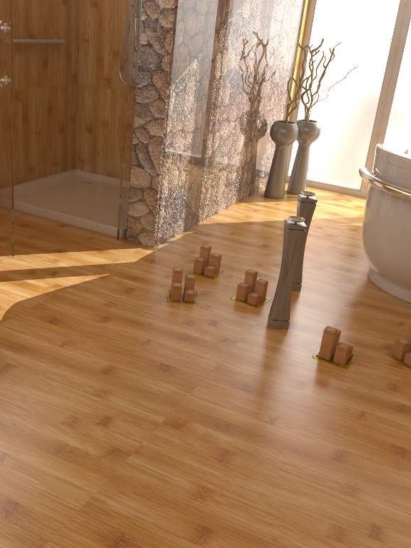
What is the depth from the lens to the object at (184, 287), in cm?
285.8
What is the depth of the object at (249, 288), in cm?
290.3
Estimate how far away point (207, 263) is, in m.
3.096
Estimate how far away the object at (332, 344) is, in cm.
246.8
